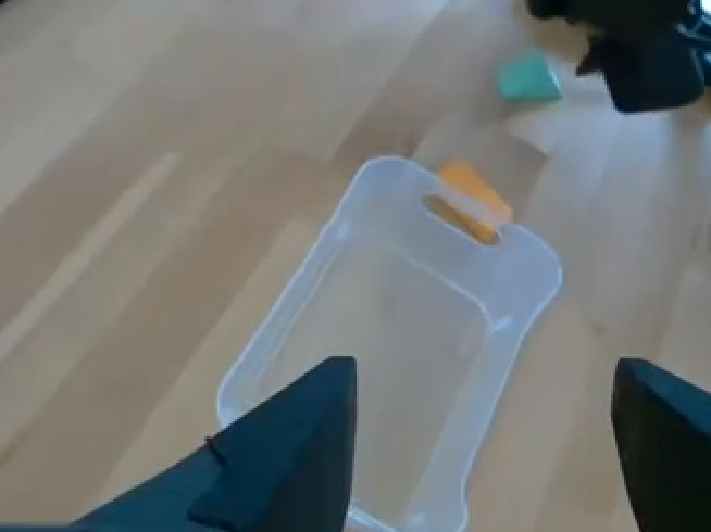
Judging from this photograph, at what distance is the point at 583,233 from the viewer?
54.7 cm

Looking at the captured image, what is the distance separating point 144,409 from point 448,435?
0.607 feet

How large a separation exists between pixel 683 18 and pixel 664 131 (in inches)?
11.02

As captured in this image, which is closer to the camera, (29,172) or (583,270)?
(29,172)

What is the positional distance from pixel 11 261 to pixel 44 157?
7.4cm

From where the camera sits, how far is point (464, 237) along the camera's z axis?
0.46 m

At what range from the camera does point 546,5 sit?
0.44 m

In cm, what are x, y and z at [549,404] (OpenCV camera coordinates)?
(13.4, 9.6, 47.3)

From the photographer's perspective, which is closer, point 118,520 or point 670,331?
point 118,520

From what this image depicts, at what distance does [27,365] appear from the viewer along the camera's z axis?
401mm

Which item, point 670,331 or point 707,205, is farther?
point 707,205

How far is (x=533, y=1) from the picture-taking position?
44.6 cm

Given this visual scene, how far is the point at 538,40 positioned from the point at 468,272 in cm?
27.2

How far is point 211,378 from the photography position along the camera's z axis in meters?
0.42

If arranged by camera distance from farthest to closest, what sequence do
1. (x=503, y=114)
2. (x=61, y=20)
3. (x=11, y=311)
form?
(x=503, y=114) > (x=61, y=20) > (x=11, y=311)

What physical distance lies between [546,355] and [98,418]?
0.29 meters

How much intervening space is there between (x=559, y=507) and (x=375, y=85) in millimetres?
340

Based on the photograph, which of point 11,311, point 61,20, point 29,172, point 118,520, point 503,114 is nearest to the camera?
point 118,520

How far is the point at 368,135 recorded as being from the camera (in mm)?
533

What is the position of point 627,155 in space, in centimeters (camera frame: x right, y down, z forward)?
(23.8, -9.7, 59.9)

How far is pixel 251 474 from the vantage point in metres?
0.07

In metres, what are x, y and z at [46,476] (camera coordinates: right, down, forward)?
(-0.161, 0.111, 0.380)

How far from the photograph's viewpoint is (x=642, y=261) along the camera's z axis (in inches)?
21.65
